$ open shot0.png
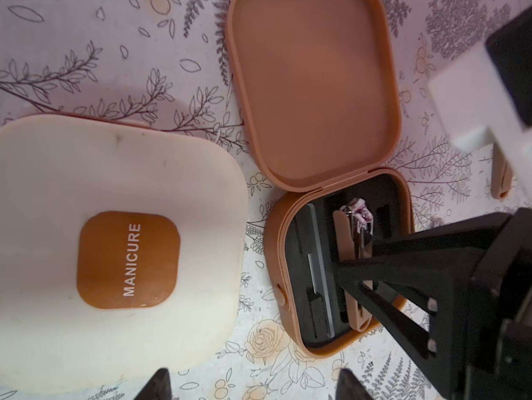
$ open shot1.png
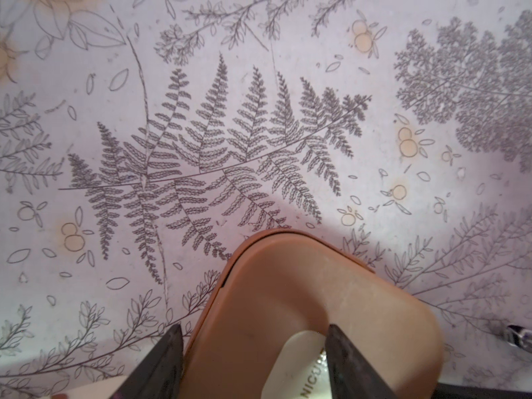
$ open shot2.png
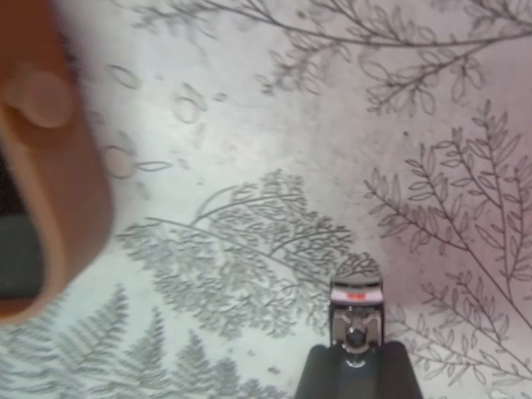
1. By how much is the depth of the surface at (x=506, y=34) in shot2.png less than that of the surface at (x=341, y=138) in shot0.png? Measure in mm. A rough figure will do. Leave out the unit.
118
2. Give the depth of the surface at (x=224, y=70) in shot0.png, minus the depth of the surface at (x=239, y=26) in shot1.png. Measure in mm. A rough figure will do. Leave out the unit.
44
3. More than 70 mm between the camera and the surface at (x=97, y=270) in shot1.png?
yes
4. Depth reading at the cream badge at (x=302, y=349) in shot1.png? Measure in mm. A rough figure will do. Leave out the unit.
85
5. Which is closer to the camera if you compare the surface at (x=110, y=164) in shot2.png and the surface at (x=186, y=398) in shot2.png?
surface at (x=110, y=164) in shot2.png
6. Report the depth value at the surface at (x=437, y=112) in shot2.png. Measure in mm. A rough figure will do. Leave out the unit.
81
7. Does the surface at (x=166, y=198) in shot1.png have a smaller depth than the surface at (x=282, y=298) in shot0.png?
yes
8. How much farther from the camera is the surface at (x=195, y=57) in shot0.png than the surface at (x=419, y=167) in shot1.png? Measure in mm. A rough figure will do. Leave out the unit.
22
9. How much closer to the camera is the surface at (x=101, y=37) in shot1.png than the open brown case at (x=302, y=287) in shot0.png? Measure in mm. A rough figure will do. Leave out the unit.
75
